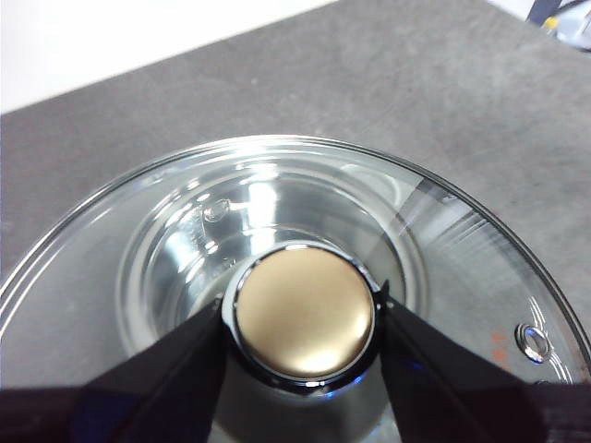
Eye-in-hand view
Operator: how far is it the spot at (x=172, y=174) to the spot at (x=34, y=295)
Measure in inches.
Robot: Somewhere around 3.0 inches.
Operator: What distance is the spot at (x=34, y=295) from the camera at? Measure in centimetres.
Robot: I'd say 17.3 centimetres.
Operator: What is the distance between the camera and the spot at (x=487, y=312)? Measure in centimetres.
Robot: Around 18.1 centimetres.
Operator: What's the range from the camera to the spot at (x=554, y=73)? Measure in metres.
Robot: 0.739 metres from the camera.
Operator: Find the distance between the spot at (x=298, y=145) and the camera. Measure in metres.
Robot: 0.208 metres, roughly.
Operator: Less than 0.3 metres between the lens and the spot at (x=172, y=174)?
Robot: Yep
